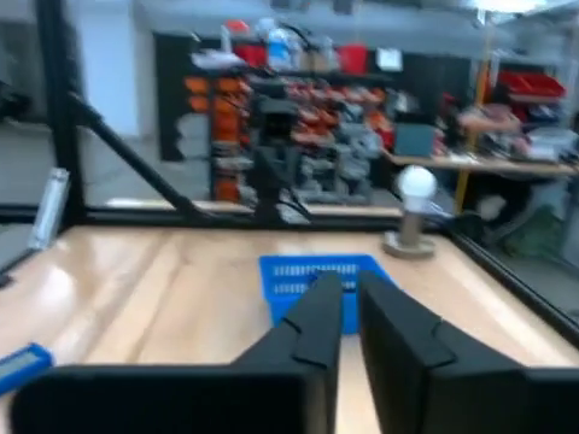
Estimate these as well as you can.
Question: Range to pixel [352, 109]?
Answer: roughly 2.3 m

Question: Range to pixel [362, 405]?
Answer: roughly 0.3 m

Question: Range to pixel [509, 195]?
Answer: roughly 2.8 m

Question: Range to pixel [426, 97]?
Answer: roughly 4.8 m

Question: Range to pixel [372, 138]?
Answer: roughly 2.3 m

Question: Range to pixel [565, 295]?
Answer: roughly 2.3 m

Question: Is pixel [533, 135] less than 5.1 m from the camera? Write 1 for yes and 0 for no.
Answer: 1

